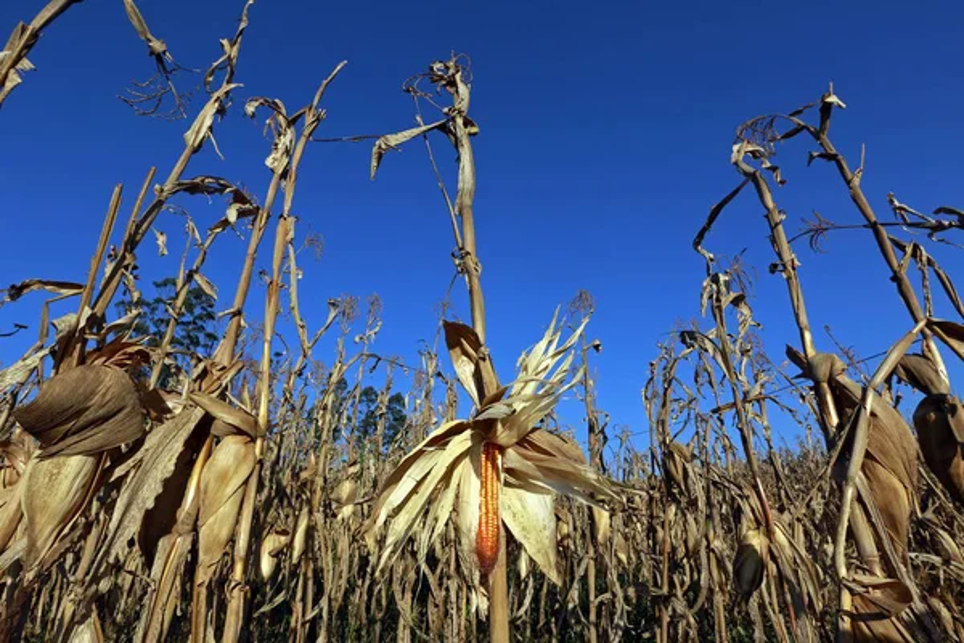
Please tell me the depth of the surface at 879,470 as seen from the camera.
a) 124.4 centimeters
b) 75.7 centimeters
b) 75.7 centimeters
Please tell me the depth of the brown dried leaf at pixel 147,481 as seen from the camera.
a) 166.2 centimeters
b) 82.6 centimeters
b) 82.6 centimeters
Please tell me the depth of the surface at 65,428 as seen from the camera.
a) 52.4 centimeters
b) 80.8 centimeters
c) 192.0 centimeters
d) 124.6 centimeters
b) 80.8 centimeters
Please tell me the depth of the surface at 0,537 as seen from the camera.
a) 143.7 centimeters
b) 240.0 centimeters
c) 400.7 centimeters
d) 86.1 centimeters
d) 86.1 centimeters
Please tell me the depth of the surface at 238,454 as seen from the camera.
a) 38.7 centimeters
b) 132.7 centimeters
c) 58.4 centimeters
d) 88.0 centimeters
d) 88.0 centimeters
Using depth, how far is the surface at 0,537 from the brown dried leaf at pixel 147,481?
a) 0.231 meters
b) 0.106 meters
a) 0.231 meters
